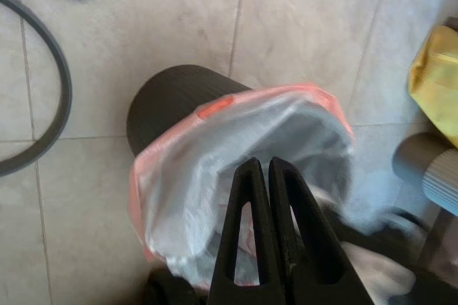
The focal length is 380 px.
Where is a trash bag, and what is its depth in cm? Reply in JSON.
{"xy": [237, 127], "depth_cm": 35.6}
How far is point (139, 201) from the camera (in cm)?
37.9
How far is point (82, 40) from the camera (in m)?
0.517
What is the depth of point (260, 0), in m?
0.607
